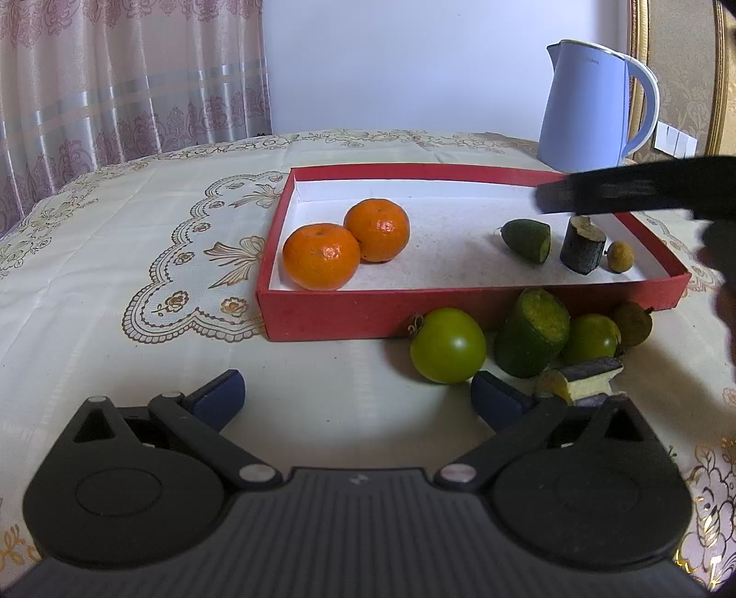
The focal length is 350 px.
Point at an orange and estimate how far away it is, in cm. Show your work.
Position in the image: (320, 256)
Endpoints: (282, 256), (359, 256)
Size in pixels = 359 − 282 = 77 px
Physical size ≈ 4.5 cm
Distance from the camera = focal length × physical size ÷ size in pixels = 350 × 4.5 ÷ 77 = 20.5 cm
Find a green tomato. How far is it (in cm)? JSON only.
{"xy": [448, 347], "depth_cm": 14.1}
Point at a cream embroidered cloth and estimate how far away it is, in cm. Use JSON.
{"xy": [129, 275], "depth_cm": 22.5}
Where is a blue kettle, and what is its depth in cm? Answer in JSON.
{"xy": [583, 134], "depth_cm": 40.5}
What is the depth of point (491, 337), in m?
0.177
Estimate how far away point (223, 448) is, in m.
0.068
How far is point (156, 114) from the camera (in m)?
0.720
